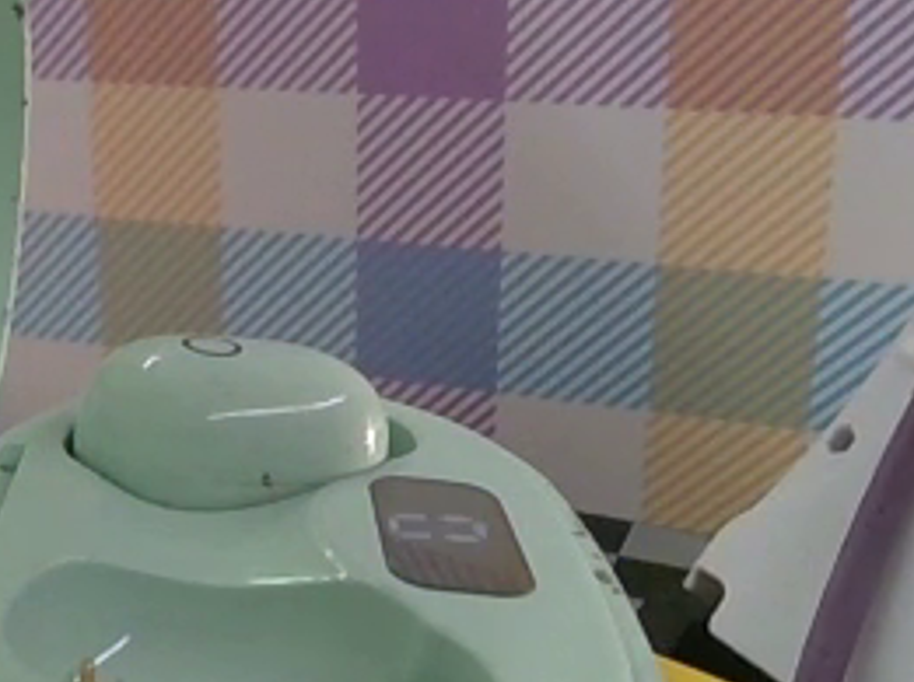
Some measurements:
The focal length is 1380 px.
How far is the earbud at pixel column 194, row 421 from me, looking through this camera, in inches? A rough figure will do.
The camera is 3 inches from the earbud at pixel column 194, row 421.
